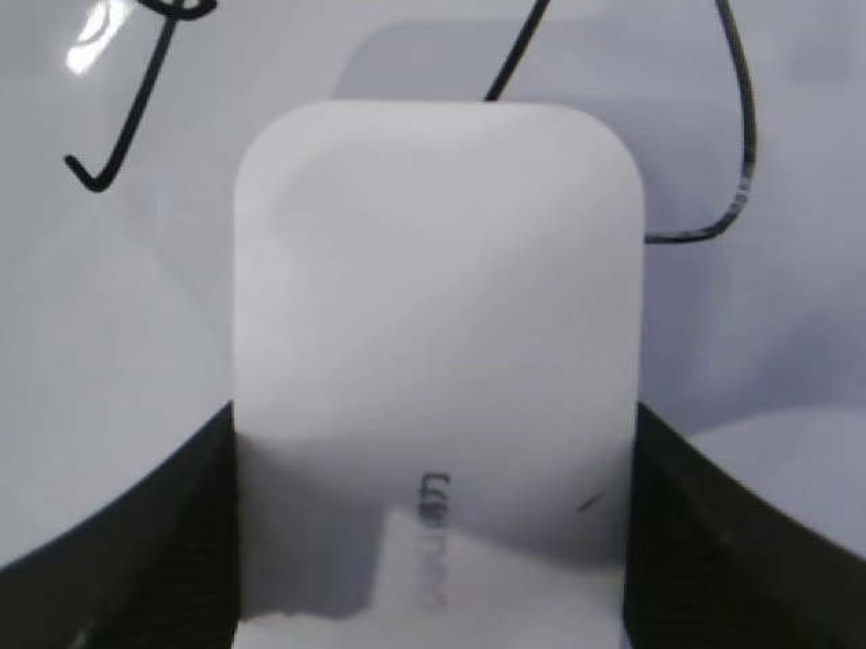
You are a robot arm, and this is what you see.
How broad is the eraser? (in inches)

2.4 in.

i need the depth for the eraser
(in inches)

4.0 in.

